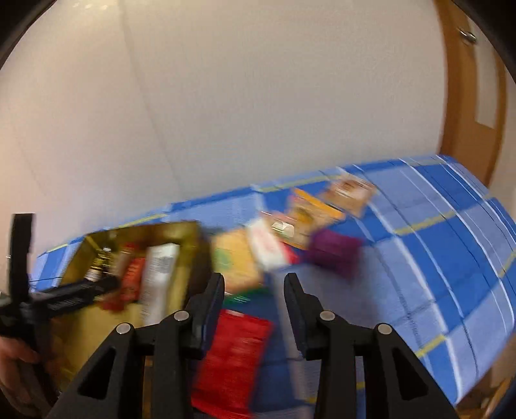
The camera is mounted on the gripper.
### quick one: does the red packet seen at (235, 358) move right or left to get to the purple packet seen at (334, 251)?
Right

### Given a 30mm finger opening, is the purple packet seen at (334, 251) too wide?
Yes

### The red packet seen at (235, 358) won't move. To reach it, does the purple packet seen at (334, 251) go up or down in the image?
Down

